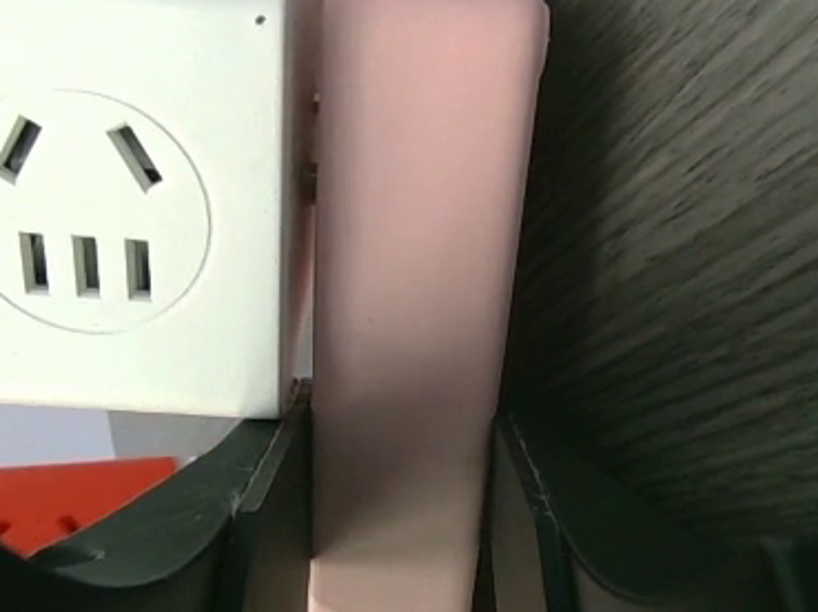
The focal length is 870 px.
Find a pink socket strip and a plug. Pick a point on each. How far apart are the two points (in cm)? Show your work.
Pink socket strip: pixel (435, 41), depth ≈ 10.5 cm
Plug: pixel (47, 120), depth ≈ 10.0 cm
Gap across the image ≈ 4.6 cm
Depth gap = 10.5 - 10.0 = 0.5 cm
Straight-line distance = √(gap across the image² + depth gap²) = √(4.6² + 0.5²) = 4.6 cm
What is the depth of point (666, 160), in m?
0.113
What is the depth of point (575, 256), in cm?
13.3
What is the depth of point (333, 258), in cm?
11.6
